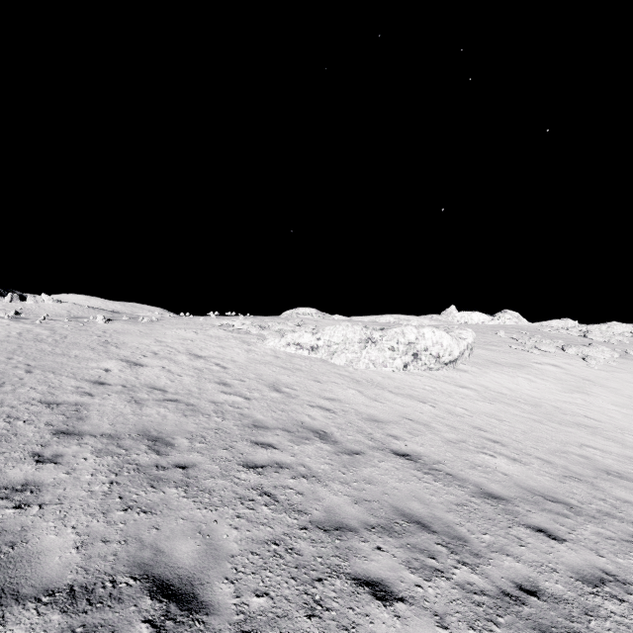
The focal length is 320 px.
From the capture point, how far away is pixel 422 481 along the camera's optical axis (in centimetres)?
714

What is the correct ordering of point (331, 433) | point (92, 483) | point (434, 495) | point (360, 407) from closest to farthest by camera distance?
1. point (92, 483)
2. point (434, 495)
3. point (331, 433)
4. point (360, 407)

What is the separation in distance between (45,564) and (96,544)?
1.60 feet

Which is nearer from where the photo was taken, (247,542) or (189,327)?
(247,542)

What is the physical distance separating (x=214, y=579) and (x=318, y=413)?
6939 mm

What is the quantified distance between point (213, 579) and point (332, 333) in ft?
50.5

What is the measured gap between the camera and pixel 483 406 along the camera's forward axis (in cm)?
1417

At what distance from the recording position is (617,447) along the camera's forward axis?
466 inches

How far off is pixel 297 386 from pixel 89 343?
35.4ft

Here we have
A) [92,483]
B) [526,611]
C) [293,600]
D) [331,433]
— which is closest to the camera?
[293,600]

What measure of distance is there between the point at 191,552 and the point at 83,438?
13.5ft

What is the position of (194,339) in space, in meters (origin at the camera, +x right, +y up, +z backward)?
(-7.49, -1.43, -19.41)

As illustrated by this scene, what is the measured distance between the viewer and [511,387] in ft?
57.3

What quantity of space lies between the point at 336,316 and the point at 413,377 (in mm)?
21356

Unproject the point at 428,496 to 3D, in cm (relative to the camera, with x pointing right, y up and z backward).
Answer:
(231, -369, -650)

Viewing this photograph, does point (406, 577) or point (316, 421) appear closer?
point (406, 577)

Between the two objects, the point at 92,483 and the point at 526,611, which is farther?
the point at 92,483

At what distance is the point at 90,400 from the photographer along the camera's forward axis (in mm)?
8758

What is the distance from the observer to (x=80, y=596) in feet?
10.4

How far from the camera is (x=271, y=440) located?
7887 mm

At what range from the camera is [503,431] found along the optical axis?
458 inches

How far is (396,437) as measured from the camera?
9.54m

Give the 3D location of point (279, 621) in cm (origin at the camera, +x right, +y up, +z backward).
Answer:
(-38, -316, -327)
